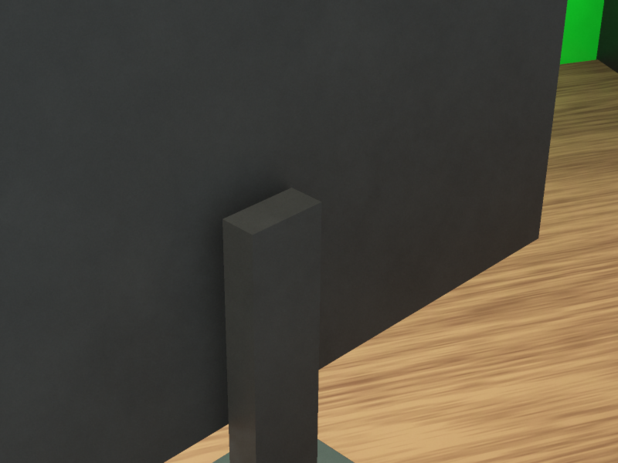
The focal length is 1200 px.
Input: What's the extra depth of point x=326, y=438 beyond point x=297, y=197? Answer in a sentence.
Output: Depth-wise, point x=326, y=438 exceeds point x=297, y=197 by 242 mm.
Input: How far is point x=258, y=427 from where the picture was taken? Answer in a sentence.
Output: Point x=258, y=427 appears at a camera distance of 737 mm.
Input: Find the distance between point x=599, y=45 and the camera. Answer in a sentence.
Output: Point x=599, y=45 is at a depth of 1638 mm.
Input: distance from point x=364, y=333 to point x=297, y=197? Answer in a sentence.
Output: Taking depth into account, point x=364, y=333 and point x=297, y=197 are 162 mm apart.
